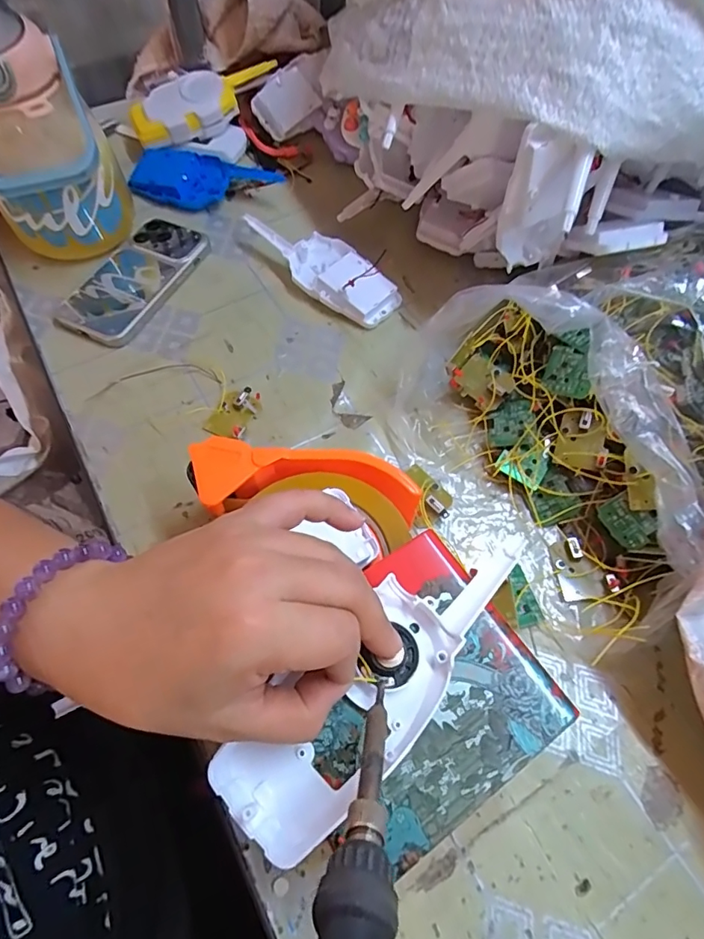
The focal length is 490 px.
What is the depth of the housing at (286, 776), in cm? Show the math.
Opposite edges: (519, 544), (243, 832)
Physical span ≈ 17.6 cm
Span in the image = √((519 - 243)² + (832 - 544)²) = 399 px
Distance from the camera = focal length × physical span / span in the image = 490 × 17.6 / 399 = 21.6 cm
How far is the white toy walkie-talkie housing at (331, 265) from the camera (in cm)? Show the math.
Opposite edges: (244, 215), (380, 323)
Physical span ≈ 16.0 cm
Span in the image = √((380 - 244)² + (323 - 215)²) = 174 px
Distance from the camera = focal length × physical span / span in the image = 490 × 16.0 / 174 = 45.1 cm
